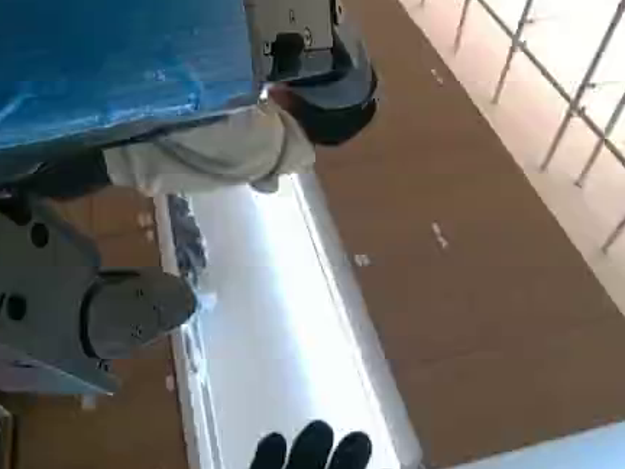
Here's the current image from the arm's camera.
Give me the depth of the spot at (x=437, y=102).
The distance from the camera to the spot at (x=437, y=102) is 2.94 metres.
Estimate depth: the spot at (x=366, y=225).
From the viewpoint of this photo, the spot at (x=366, y=225) is 2.48 metres away.
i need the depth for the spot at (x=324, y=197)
In camera coordinates, the spot at (x=324, y=197) has a depth of 2.56 metres.
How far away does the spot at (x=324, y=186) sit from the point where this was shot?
The spot at (x=324, y=186) appears at a camera distance of 2.60 metres.
